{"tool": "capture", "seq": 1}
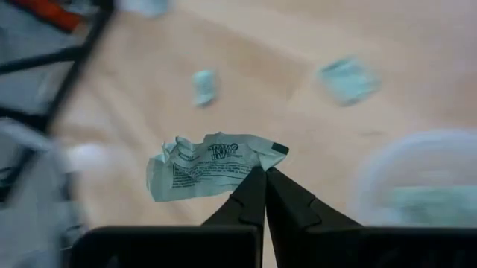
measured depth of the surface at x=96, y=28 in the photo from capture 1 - 66.3 cm.
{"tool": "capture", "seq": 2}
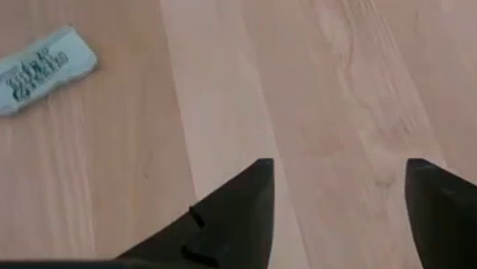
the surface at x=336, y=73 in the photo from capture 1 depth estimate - 25.5 cm.
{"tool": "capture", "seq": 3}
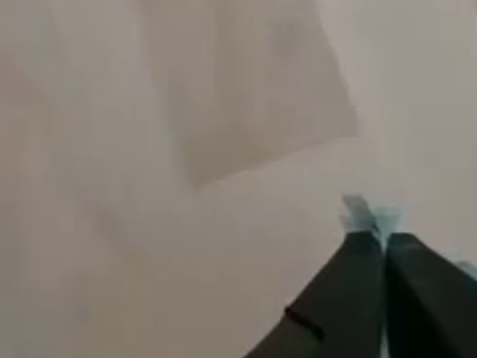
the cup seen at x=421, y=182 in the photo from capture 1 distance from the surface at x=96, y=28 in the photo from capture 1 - 79.4 cm.
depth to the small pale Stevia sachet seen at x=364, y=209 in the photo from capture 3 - 16.6 cm.
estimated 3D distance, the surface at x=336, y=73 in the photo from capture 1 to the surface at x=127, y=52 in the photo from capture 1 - 51.3 cm.
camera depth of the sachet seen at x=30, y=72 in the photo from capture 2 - 23.4 cm.
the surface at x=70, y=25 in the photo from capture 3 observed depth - 16.5 cm.
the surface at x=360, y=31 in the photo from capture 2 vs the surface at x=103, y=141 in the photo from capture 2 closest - The surface at x=103, y=141 in the photo from capture 2.
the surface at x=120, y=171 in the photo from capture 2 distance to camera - 22.0 cm.
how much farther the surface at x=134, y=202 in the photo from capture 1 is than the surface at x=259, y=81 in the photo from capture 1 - 8.5 cm.
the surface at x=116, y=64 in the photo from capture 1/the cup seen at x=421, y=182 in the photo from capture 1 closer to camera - The cup seen at x=421, y=182 in the photo from capture 1.
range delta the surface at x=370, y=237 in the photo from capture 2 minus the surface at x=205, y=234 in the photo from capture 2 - 14.6 cm.
